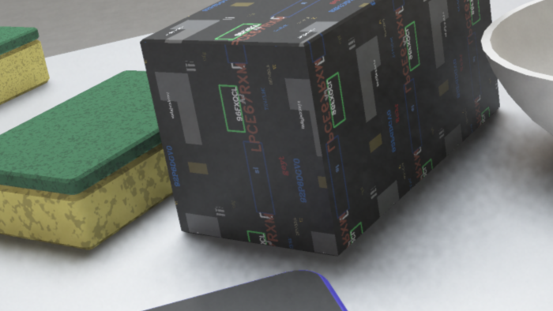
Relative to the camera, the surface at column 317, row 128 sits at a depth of 13 inches.
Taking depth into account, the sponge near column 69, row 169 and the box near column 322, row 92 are 4 inches apart.
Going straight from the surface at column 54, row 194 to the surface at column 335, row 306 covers 5 inches.
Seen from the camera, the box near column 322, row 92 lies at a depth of 13 inches.
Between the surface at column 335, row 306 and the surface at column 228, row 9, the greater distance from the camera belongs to the surface at column 228, row 9.
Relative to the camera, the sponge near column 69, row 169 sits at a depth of 15 inches.
